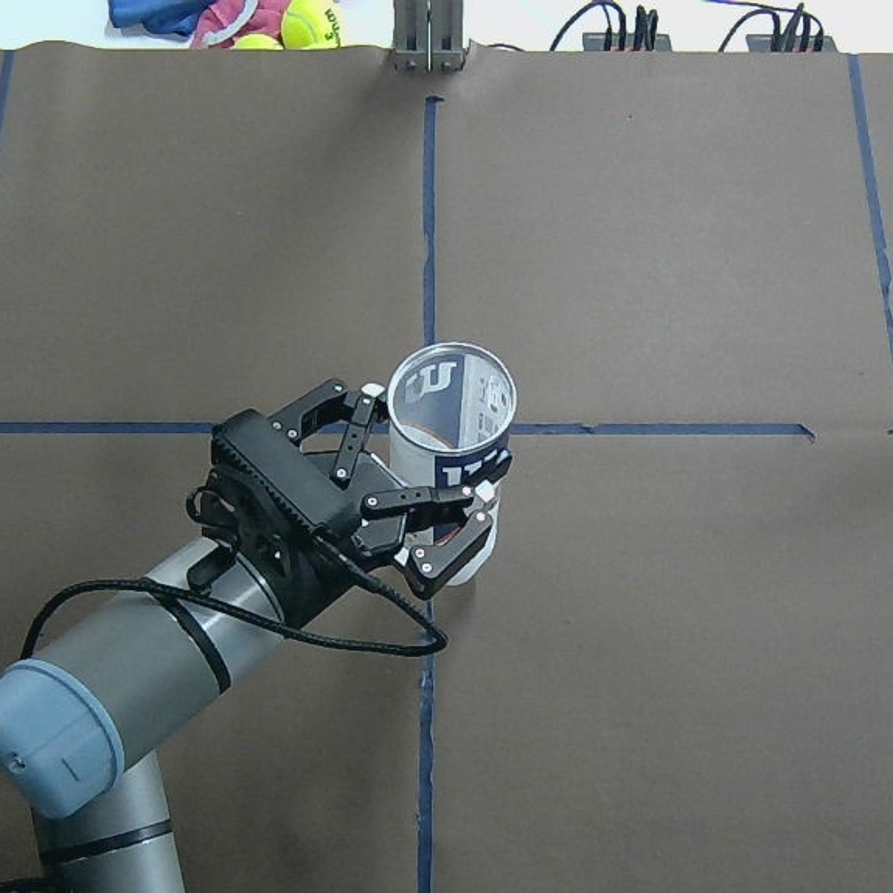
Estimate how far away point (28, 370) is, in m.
0.909
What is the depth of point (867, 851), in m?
0.784
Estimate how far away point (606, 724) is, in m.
0.813
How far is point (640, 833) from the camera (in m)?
0.784
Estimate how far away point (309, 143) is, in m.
0.995
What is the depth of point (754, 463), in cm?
89.0
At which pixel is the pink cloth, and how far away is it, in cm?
(215, 19), 116.6 cm
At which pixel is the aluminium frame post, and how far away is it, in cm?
(427, 34), 99.1 cm
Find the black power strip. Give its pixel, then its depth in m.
(598, 28), 1.149 m
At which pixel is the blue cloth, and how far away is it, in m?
(179, 17), 1.173 m
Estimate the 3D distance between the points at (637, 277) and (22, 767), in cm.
66.5
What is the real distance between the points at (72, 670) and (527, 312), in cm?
55.1
